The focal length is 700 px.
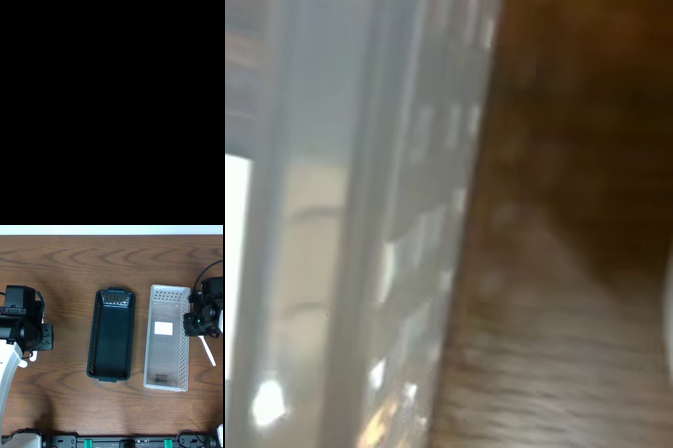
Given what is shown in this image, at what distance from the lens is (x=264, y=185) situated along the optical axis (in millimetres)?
138

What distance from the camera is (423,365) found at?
0.138m

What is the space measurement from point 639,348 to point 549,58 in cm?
5.6

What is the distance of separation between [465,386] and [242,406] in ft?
0.156

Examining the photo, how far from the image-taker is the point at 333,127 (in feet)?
0.438

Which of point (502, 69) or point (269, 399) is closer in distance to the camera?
point (502, 69)

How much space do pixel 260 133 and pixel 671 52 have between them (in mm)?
77

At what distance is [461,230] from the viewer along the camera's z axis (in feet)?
0.432

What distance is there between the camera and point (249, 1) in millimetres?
134

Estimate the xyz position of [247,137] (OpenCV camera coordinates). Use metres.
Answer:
(-0.037, -0.016, 0.138)

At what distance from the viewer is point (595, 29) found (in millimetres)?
120

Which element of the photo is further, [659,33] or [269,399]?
[269,399]

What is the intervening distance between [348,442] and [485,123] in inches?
2.80

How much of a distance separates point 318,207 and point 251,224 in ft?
0.046

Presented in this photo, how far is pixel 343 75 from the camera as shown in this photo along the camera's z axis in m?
0.132

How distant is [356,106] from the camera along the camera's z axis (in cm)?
13.2

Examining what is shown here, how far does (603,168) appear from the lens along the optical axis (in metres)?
0.124

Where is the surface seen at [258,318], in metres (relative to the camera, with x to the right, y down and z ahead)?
(-0.038, 0.019, 0.144)

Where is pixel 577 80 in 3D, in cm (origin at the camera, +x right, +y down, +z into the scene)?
(2.3, -2.5, 12.2)

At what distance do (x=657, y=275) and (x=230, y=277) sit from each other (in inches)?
3.28

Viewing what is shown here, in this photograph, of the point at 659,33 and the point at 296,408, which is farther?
the point at 296,408
